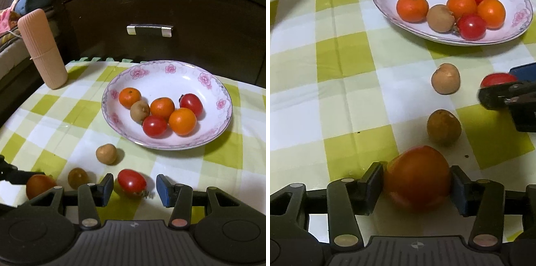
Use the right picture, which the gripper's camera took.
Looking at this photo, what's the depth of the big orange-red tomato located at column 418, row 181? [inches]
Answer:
Roughly 4.9 inches.
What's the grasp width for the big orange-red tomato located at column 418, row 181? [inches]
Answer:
Approximately 1.5 inches.
